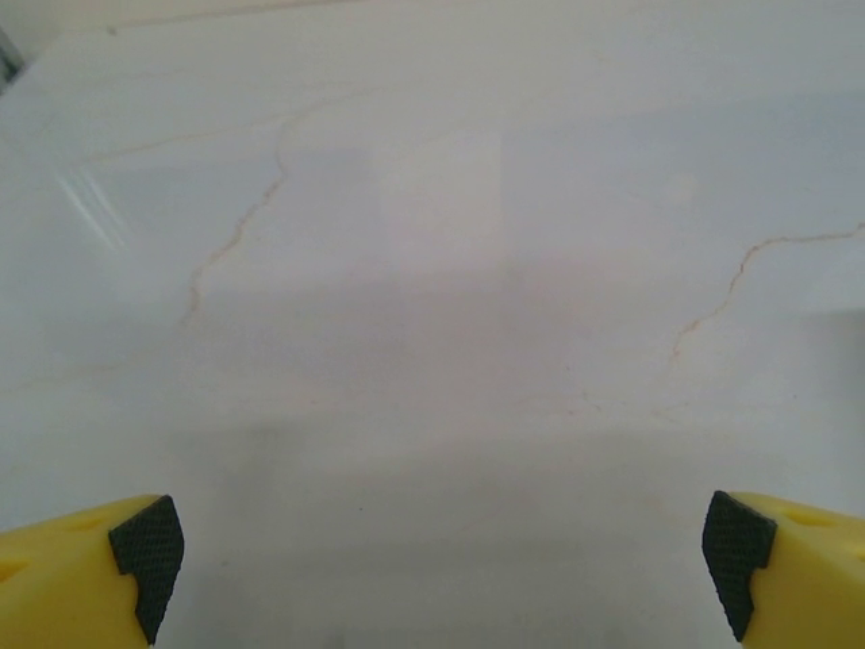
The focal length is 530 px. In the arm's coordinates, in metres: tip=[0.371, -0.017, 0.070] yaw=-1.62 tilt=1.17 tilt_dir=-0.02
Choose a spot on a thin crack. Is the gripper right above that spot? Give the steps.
Thin crack: at (758, 249)
Going straight down, the gripper lands at: (457, 602)
Offset right in the image ≈ 0.119 m
Offset up in the image ≈ 0.119 m
Image right, in the arm's axes = (cos(yaw), sin(yaw)) = (cos(-1.62), sin(-1.62)) = (-0.049, -0.999)
Image up, in the arm's axes = (-sin(yaw), cos(yaw)) = (0.999, -0.049)
Move = offset right × image right + offset up × image up = 0.119 × (-0.049, -0.999) + 0.119 × (0.999, -0.049) = (0.113, -0.125) m
Goal = tip + move = (0.371, -0.017) + (0.113, -0.125) = (0.484, -0.142) m
Length of the move = √(0.113² + (-0.125)²) = 0.169 m
Lined up (within 0.02 m)? 0.169 ≥ 0.02, so no
